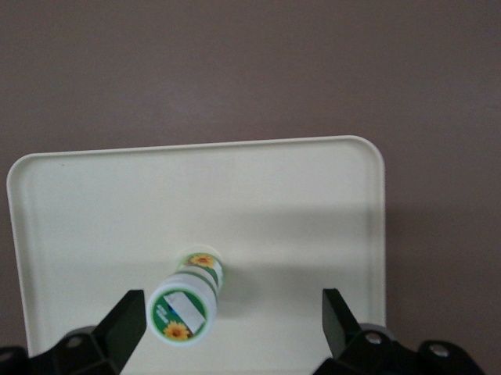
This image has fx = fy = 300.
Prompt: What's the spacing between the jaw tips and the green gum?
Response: 101 millimetres

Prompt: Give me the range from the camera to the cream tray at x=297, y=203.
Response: 308 millimetres

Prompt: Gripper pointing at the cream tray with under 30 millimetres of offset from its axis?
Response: No

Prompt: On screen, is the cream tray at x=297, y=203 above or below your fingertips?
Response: Above

